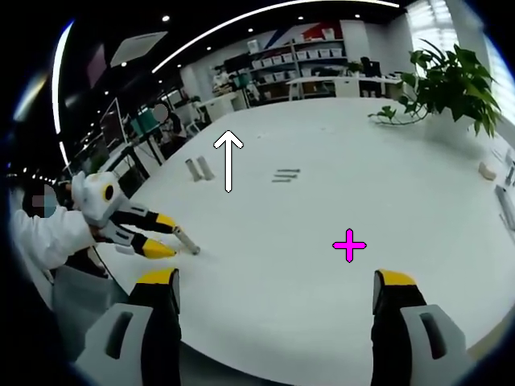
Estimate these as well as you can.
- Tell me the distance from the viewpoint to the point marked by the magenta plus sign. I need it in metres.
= 0.209
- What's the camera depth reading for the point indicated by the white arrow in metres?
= 0.724
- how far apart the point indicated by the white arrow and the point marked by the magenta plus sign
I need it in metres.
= 0.688
